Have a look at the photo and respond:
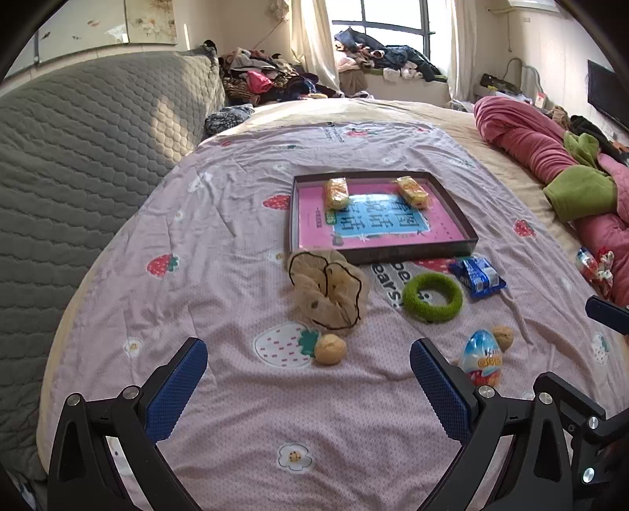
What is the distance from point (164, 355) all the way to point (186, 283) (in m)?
0.120

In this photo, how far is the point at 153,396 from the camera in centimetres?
6.2

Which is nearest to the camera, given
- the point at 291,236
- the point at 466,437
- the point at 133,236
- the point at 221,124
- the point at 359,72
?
the point at 466,437

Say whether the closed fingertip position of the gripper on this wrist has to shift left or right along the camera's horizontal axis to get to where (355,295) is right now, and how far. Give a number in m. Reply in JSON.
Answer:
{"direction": "right", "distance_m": 0.052}

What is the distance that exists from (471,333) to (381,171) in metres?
0.372

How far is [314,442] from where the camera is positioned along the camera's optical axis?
0.612 ft

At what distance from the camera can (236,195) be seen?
0.503 meters

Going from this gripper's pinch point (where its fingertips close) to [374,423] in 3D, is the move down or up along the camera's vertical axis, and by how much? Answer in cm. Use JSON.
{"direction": "down", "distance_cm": 11.3}

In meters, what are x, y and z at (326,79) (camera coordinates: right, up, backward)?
(0.151, 1.834, -1.815)

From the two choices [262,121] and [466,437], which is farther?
[262,121]

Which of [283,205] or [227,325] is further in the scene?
[283,205]

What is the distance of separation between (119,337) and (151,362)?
0.275ft

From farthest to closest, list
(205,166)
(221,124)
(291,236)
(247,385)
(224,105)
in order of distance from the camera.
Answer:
(224,105) → (221,124) → (205,166) → (291,236) → (247,385)

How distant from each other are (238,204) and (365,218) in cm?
26.1

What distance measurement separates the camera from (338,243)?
0.377 meters

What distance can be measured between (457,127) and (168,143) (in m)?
1.297

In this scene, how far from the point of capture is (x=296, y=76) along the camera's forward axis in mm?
1429

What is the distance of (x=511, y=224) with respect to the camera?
0.375 meters

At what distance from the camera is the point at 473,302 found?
0.896ft

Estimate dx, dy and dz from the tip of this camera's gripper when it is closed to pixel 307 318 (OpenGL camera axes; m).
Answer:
(-0.004, -0.024, -0.160)

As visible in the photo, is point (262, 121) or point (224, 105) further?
point (224, 105)

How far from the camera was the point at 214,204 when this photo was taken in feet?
1.599

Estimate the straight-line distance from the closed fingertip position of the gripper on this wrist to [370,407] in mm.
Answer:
142

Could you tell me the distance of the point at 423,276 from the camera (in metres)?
0.299

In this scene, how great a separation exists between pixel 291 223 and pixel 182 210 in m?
0.282

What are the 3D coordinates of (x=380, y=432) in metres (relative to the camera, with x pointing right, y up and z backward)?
(0.066, -0.154, -0.185)

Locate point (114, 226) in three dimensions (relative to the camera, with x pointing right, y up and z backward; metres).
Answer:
(-0.528, 0.117, -0.488)
